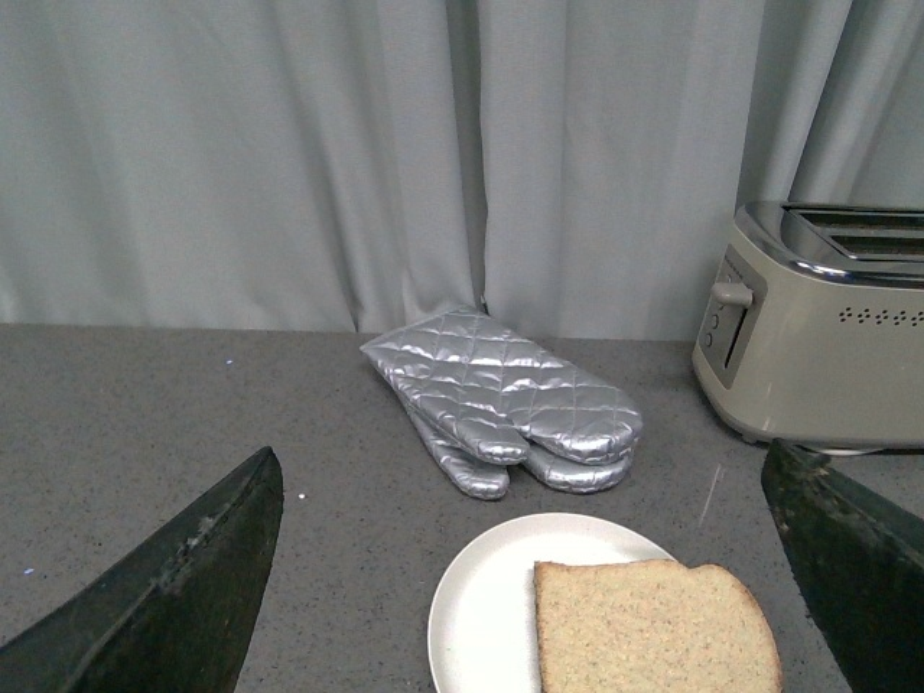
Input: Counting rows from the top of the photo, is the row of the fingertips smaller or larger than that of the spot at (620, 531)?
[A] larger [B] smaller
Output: B
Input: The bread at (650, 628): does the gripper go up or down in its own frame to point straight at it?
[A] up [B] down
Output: B
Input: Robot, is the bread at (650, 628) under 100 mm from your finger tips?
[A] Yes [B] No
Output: B
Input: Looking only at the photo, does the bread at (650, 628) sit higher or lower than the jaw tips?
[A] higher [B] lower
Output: B
